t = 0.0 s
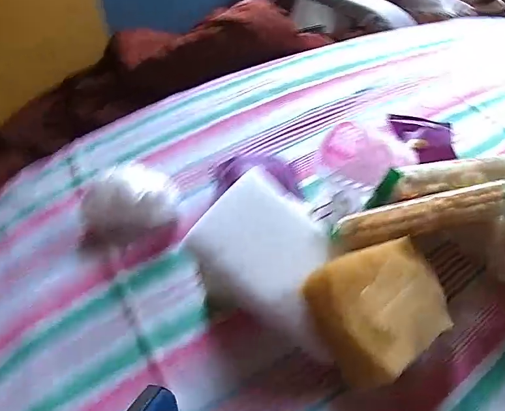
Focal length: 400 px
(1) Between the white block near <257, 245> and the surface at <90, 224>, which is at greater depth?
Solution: the surface at <90, 224>
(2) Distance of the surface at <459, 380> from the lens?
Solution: 17.0 centimetres
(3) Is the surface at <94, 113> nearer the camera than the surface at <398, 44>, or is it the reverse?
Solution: the surface at <398, 44>
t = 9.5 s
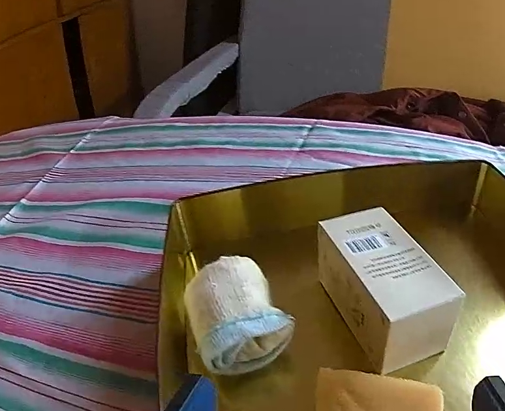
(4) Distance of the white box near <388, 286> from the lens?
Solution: 21.0 centimetres
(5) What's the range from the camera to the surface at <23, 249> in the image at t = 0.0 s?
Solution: 29.1 centimetres
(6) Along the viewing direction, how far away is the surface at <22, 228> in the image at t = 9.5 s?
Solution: 40.9 centimetres
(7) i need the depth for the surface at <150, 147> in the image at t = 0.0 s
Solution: 35.3 centimetres
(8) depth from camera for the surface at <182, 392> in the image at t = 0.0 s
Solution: 19.2 centimetres
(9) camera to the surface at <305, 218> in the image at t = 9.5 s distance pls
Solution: 33.5 centimetres
